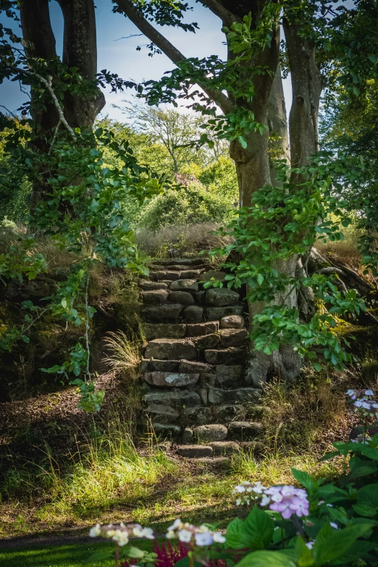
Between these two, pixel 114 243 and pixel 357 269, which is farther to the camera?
pixel 357 269

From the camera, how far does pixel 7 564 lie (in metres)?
3.27

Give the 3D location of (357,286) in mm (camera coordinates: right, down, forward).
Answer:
(2702, 46, 7359)

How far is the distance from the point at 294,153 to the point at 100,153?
371cm

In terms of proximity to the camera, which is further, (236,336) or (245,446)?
(236,336)

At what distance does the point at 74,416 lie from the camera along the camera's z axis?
5.69 metres

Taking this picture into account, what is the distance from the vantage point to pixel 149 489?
459 cm

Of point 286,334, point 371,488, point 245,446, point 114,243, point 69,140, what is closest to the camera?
point 371,488

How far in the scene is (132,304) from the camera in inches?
274

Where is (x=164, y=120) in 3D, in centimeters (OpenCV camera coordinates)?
(-98, -659, 1856)

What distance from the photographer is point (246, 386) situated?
19.6ft

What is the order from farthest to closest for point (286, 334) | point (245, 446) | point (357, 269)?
1. point (357, 269)
2. point (245, 446)
3. point (286, 334)

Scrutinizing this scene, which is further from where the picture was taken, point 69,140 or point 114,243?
point 69,140

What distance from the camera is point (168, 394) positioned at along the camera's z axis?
5867mm

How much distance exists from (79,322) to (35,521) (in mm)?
2445

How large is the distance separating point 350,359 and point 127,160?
7.60 ft

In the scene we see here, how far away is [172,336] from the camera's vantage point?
6.69 metres

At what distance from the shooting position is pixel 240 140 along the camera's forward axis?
10.8 feet

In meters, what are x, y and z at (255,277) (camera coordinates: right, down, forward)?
(0.54, -0.05, 3.71)

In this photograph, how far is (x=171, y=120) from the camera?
1858cm

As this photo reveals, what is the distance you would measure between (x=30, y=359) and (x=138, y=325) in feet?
5.19

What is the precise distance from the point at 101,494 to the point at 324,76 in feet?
20.9

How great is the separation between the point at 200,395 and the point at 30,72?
4.13 m
